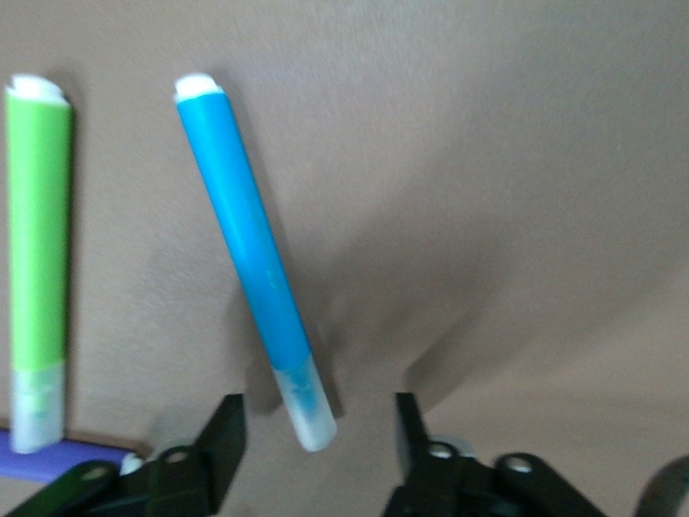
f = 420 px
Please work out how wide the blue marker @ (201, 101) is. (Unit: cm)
1.4 centimeters
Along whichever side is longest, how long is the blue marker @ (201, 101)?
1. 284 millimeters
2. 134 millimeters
2.
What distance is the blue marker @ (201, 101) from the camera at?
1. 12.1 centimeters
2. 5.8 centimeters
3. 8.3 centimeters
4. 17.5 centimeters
1.
